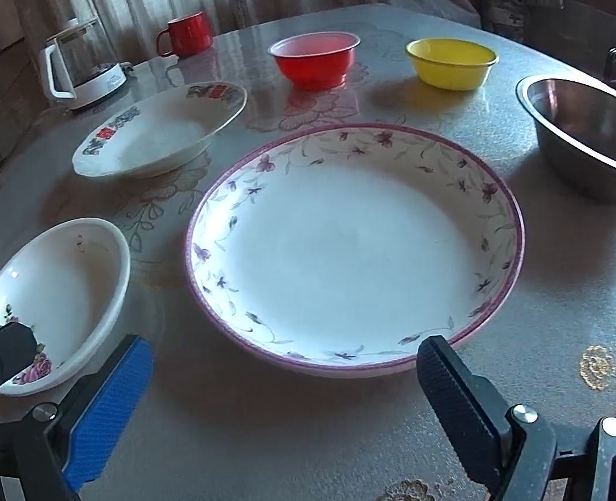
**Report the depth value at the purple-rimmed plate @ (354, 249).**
0.22 m.

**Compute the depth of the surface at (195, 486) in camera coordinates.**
0.14 m.

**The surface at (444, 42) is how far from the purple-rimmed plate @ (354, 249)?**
0.36 m.

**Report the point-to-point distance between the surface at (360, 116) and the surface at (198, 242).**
0.22 m.

